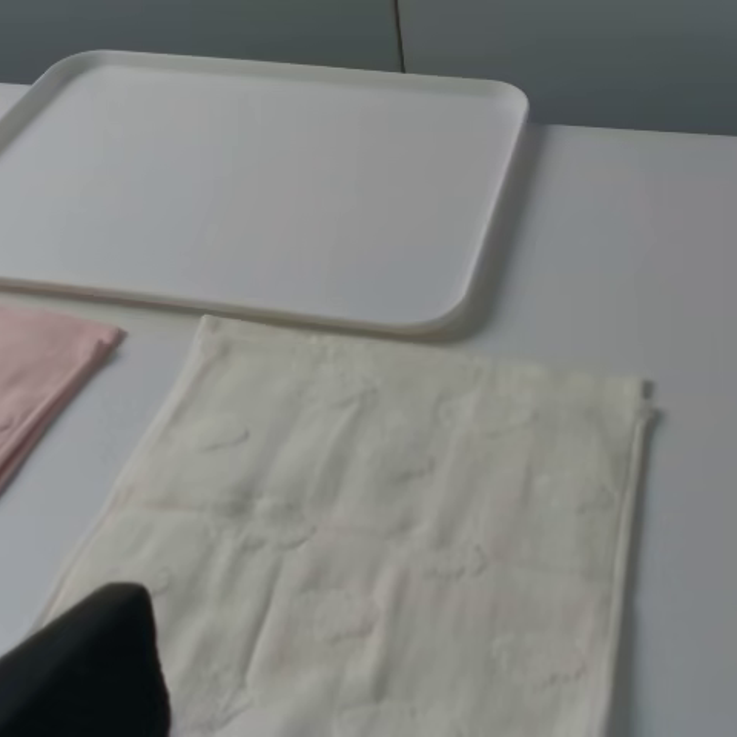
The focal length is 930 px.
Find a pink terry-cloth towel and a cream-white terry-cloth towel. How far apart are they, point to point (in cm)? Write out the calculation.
Pink terry-cloth towel: pixel (34, 376), depth ~ 52.6 cm
Cream-white terry-cloth towel: pixel (396, 522), depth ~ 45.2 cm
Gap across the image ~ 22.0 cm
Depth gap = 52.6 - 45.2 = 7.4 cm
Total distance = sqrt(gap across the image**2 + depth gap**2) = sqrt(22.0**2 + 7.4**2) = 23.2 cm
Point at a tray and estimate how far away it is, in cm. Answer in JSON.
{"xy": [255, 186], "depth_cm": 64.3}
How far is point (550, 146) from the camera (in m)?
0.66
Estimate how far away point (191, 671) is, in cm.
40.0
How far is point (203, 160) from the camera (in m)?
0.66
